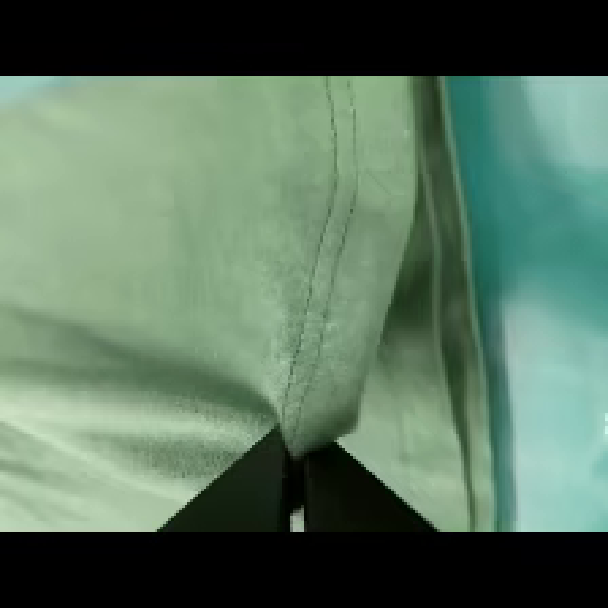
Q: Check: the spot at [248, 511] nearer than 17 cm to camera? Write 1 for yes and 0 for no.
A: 1
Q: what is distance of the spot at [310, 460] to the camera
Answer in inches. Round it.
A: The camera is 7 in from the spot at [310, 460].
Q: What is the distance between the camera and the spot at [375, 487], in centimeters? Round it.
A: Somewhere near 15 cm.
